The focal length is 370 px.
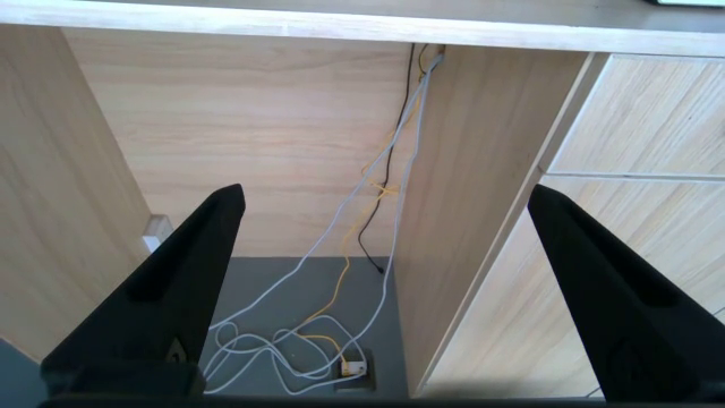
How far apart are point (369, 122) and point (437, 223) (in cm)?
30.4

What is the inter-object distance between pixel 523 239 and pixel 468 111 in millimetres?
236

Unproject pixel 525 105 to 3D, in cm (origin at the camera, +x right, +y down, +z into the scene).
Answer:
(17.7, -12.3, 42.1)

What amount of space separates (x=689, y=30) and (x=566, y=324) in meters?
0.49

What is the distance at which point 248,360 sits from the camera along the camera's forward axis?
3.447 ft

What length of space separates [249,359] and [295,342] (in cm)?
12.8

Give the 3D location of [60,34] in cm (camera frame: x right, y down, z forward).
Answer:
(-58.5, -35.4, 72.8)

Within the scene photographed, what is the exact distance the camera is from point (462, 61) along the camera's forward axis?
62.8 cm

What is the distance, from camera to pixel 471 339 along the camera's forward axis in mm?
671

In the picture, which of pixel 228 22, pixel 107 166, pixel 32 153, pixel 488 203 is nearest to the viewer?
pixel 228 22

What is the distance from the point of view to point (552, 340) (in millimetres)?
683

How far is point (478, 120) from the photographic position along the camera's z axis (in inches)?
21.81

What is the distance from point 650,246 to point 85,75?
1.04 m

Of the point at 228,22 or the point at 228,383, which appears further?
the point at 228,383

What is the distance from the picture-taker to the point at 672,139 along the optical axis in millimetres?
361

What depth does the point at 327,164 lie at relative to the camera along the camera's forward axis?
98.1cm

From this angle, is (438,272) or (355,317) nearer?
(438,272)

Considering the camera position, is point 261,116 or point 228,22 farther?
point 261,116

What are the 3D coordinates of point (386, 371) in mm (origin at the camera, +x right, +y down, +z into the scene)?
(60, 420, 1048)

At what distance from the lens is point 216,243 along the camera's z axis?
0.331ft

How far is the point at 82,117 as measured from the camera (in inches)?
30.77

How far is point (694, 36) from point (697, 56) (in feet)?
0.07

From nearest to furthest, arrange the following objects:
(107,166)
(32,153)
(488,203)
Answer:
(488,203)
(32,153)
(107,166)
